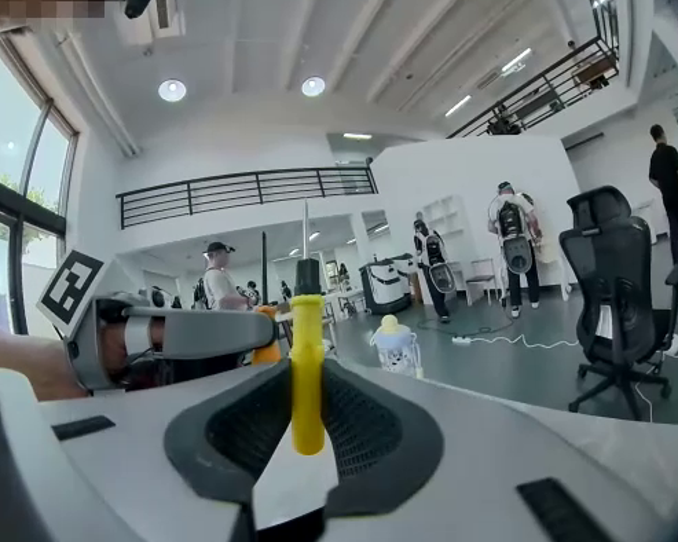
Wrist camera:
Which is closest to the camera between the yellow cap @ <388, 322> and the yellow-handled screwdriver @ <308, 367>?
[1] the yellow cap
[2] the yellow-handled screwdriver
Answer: 2
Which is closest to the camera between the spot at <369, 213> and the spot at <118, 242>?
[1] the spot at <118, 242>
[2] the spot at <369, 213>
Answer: 1
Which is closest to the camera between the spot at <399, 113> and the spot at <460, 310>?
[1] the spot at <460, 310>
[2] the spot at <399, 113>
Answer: 1
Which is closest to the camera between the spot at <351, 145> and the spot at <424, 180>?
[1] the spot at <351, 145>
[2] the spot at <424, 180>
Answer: 2
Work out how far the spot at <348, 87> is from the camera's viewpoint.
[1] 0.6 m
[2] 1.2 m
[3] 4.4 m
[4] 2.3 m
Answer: 3
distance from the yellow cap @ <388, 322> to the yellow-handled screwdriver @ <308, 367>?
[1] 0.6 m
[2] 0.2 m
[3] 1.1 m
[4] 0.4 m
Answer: 4
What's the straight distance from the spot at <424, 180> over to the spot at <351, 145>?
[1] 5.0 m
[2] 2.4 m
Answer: 2
